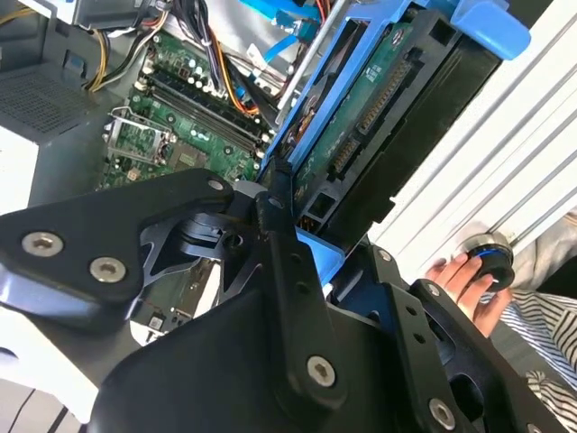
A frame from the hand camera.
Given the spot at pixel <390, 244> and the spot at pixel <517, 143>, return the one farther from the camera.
Depth comparison of the spot at pixel <390, 244> and the spot at pixel <517, 143>: the farther is the spot at pixel <390, 244>.

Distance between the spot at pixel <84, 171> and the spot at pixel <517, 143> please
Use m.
A straight line from the spot at pixel <84, 171> to the spot at pixel <517, 143> would be 0.507 meters long.

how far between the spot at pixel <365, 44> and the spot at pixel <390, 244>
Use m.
The Euclidean distance from the spot at pixel <365, 44> to the spot at pixel <390, 244> measures 0.402 meters.

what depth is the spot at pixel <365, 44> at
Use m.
The picture puts the spot at pixel <365, 44> at a depth of 0.133 meters.

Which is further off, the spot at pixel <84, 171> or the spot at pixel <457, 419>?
Of the spot at pixel <84, 171> and the spot at pixel <457, 419>, the one farther from the camera is the spot at pixel <84, 171>.

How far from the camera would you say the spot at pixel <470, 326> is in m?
The estimated depth of the spot at pixel <470, 326> from the camera is 0.109 meters.

